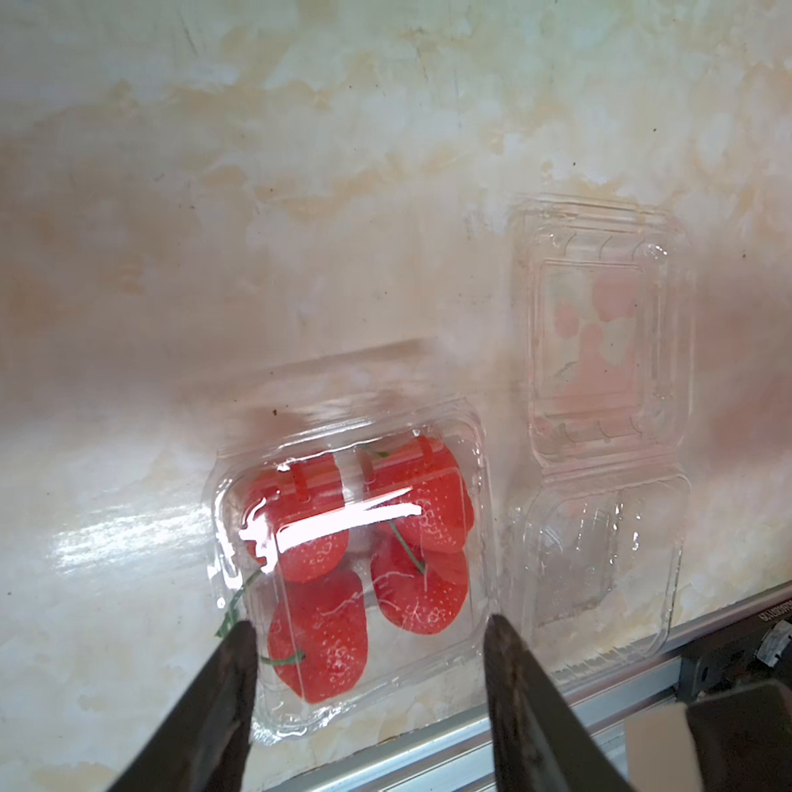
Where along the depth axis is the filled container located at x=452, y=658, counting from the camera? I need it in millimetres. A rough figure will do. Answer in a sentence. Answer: The filled container located at x=452, y=658 lies at roughly 225mm from the camera.
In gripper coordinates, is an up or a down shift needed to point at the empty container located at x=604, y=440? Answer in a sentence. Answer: For pointing at the empty container located at x=604, y=440, the required vertical shift in the end effector's frame is down.
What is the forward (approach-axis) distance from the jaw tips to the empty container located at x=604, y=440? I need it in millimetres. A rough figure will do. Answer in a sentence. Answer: The fingertips would draw level with the empty container located at x=604, y=440 after a forward move of 137mm.
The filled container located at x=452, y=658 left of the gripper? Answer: no
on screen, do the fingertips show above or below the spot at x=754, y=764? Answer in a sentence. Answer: The fingertips appear above the spot at x=754, y=764 in the photo.
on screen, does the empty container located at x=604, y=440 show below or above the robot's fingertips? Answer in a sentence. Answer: The empty container located at x=604, y=440 appears above the robot's fingertips in the image.
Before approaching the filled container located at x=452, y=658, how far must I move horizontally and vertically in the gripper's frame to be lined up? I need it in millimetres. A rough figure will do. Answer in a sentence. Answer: To center the filled container located at x=452, y=658 on the tool axis, the gripper moves 44mm right and 128mm down.
